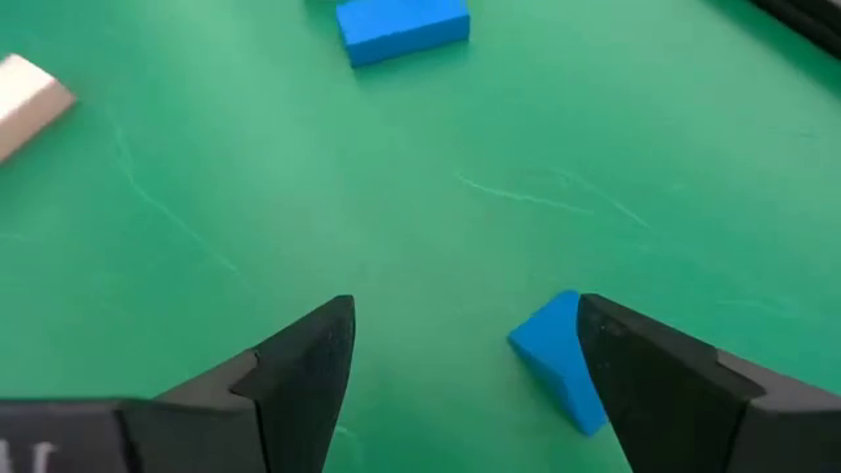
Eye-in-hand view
How far apart are the fingertips and the small blue wedge block at pixel column 559, row 361 in centimeters? Tell me briefly. My estimate: 4.4 centimetres.
